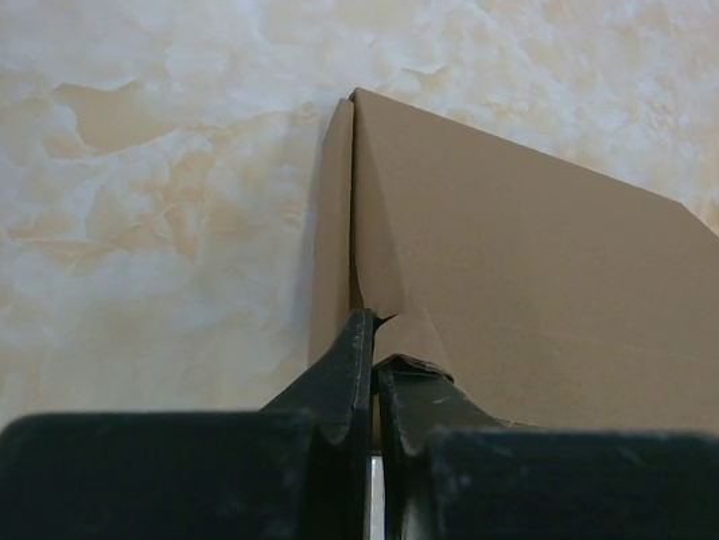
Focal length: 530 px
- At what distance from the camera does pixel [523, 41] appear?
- Around 29.2 cm.
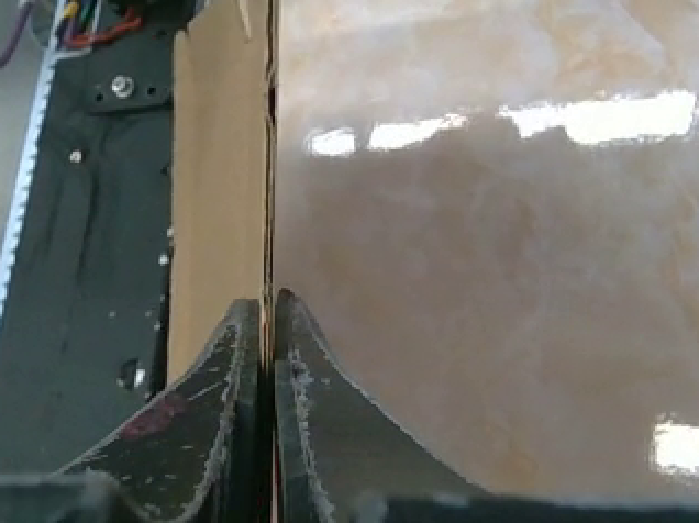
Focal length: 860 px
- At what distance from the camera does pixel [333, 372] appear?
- Around 11.0 cm.
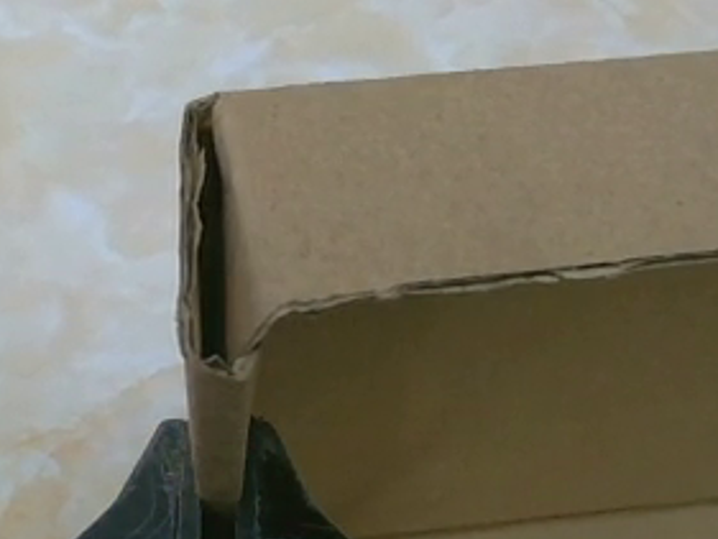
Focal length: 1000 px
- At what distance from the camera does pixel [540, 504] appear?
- Around 20.9 cm.
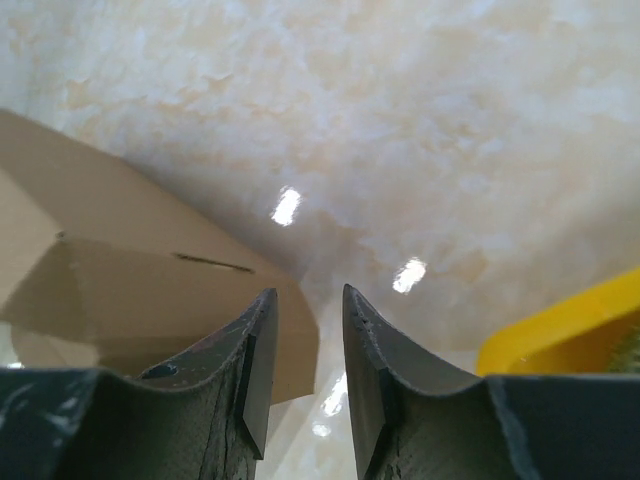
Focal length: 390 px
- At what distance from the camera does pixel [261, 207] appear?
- Around 25.9 cm.
